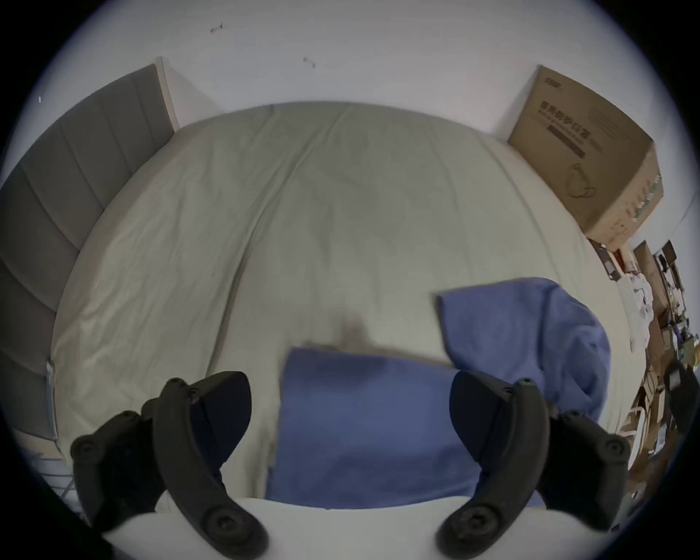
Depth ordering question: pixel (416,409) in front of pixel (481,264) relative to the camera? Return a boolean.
true

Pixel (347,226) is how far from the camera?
9.8 inches

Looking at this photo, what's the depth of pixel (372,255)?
9.1 inches

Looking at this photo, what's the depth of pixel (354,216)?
10.2 inches

